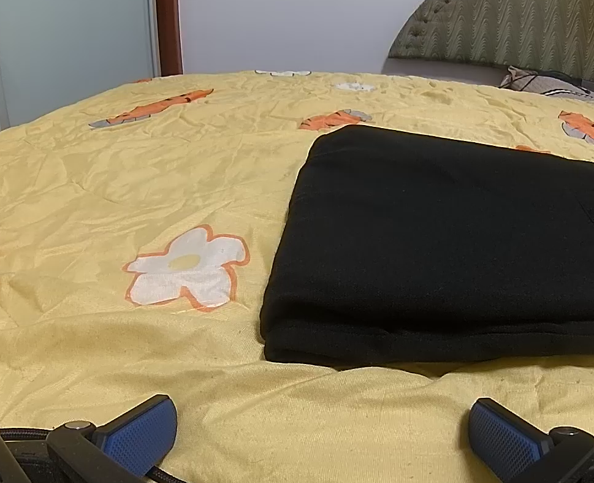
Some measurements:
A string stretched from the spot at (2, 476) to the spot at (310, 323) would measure 113 mm.
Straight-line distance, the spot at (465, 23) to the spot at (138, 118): 1146 mm.
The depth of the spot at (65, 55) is 989 mm.
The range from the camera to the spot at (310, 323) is 158 mm.
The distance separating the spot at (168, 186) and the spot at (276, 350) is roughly 208 mm.
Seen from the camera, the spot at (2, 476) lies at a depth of 63 mm.
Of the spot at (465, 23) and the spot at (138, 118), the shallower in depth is the spot at (138, 118).
